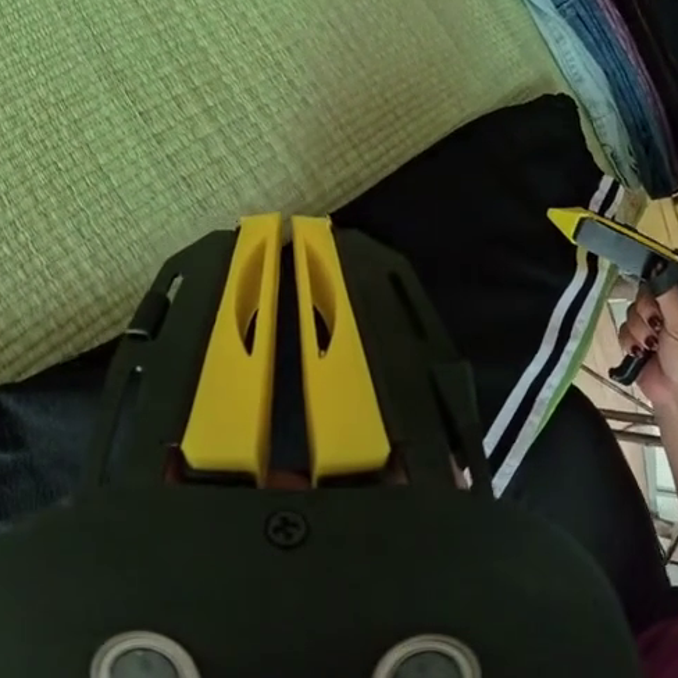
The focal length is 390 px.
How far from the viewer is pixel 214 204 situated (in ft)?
1.04

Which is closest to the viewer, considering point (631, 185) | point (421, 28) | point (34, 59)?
point (34, 59)

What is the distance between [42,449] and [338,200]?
1.144 ft

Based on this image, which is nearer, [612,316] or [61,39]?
[61,39]

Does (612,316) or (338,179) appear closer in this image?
(338,179)

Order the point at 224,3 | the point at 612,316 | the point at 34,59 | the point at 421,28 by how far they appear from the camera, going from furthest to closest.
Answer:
1. the point at 612,316
2. the point at 421,28
3. the point at 224,3
4. the point at 34,59

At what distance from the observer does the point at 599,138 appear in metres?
0.67

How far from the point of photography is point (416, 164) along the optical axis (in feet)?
1.39

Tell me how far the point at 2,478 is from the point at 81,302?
0.16 m

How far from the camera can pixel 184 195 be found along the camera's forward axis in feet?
1.00

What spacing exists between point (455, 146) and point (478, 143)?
0.04 metres

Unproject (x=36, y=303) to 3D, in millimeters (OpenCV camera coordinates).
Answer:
(-240, -15, 254)

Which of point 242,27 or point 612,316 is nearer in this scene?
point 242,27

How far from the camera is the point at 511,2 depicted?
529mm

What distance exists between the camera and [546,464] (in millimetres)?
580

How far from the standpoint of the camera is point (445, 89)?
445 millimetres

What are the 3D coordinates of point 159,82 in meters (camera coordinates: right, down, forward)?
(-0.162, -0.227, 0.276)

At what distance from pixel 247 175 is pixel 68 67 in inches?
7.91

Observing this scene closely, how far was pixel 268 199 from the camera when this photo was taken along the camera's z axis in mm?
344

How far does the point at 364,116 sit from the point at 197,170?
202 millimetres

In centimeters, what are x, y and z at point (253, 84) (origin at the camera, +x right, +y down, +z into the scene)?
(-8.0, -24.7, 32.1)

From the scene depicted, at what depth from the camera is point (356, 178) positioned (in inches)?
15.27

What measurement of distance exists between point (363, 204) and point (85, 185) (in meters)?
0.27
